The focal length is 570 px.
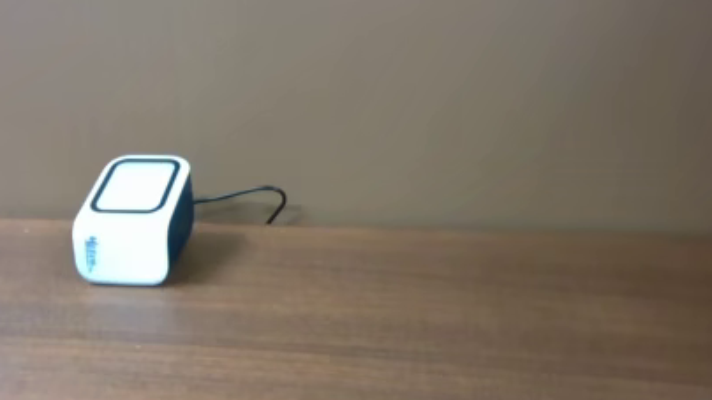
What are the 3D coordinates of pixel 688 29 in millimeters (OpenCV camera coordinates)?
(307, -158, 556)

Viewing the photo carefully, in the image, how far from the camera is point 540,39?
565 mm

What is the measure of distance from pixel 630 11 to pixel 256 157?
390 millimetres

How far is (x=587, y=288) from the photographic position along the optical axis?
518 mm

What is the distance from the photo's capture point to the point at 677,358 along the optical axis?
42.3 cm

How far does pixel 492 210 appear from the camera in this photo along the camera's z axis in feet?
2.075

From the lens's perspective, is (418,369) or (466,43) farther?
(466,43)

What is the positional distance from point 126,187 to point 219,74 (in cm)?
15.3

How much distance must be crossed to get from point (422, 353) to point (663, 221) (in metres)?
0.357

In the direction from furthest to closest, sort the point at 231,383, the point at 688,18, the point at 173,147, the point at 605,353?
the point at 173,147 → the point at 688,18 → the point at 605,353 → the point at 231,383

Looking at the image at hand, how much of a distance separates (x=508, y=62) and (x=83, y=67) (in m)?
0.436

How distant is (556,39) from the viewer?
0.564 metres

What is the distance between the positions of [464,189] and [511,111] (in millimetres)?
93

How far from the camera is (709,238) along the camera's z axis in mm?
618

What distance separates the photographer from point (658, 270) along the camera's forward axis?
21.61 inches

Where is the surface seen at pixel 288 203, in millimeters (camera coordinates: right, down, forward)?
(-77, 4, 642)

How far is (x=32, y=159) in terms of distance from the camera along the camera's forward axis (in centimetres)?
63.9

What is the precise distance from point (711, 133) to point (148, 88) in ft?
1.884

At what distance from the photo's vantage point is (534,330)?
453 mm

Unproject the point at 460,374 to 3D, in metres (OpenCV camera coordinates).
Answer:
(0.074, 0.124, 0.402)

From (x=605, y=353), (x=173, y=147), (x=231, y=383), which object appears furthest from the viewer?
(x=173, y=147)

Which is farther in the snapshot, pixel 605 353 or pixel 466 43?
pixel 466 43

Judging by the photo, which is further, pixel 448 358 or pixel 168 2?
pixel 168 2
